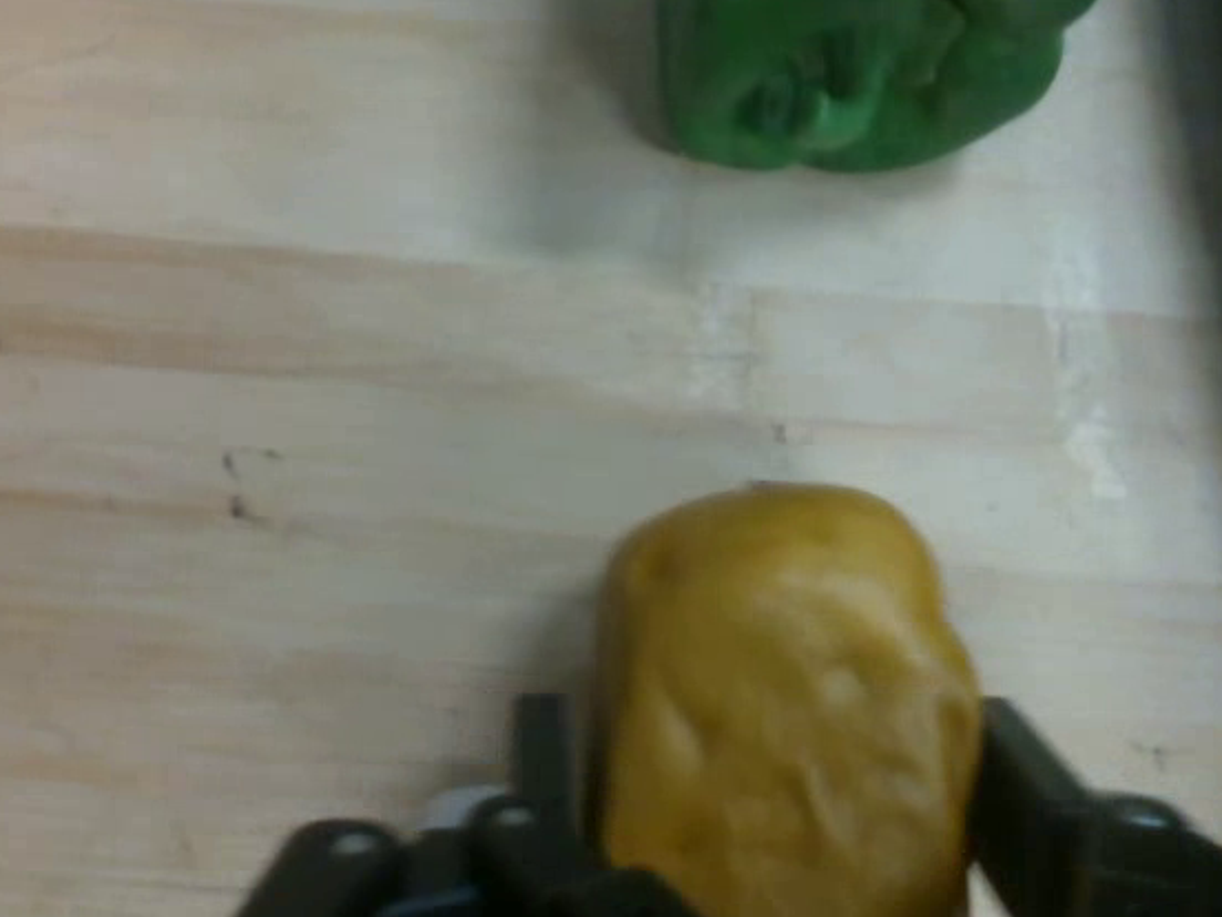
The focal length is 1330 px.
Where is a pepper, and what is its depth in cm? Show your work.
Location: (846, 78)
Opposite edges: (663, 78), (1052, 78)
Size in pixels = 1052 - 663 = 389 px
Actual size ≈ 6.1 cm
Distance from the camera = focal length · actual size / size in pixels = 1330 · 6.1 / 389 = 20.9 cm
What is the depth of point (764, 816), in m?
0.154
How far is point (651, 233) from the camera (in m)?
0.237
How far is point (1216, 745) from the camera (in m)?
0.222
